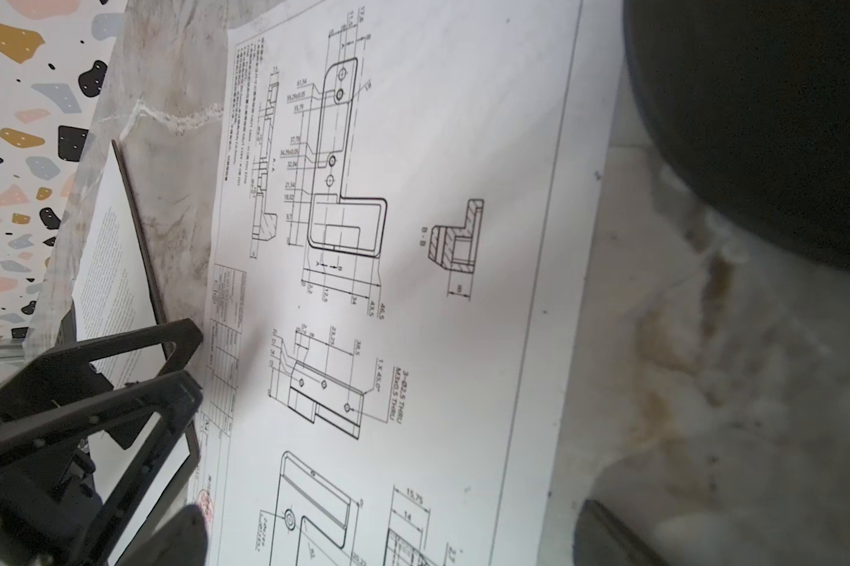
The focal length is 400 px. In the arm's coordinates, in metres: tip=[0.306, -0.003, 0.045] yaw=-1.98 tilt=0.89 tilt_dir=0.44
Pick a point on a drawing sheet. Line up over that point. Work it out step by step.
Drawing sheet: at (422, 87)
Going straight down, the gripper lands at: (458, 485)
Gap right in the picture ≈ -0.009 m
Gap up in the picture ≈ 0.117 m
Picture right, in the arm's axes = (cos(yaw), sin(yaw)) = (cos(-1.98), sin(-1.98)) = (-0.398, -0.917)
Picture up, in the arm's axes = (-sin(yaw), cos(yaw)) = (0.917, -0.398)
Move = gap right · picture right + gap up · picture up = -0.009 · (-0.398, -0.917) + 0.117 · (0.917, -0.398) = (0.111, -0.038) m
Goal = tip + move = (0.306, -0.003) + (0.111, -0.038) = (0.417, -0.041) m
Distance to move = √(0.111² + (-0.038)²) = 0.117 m
Lined up to begin with (within 0.02 m)? 0.117 ≥ 0.02, so no
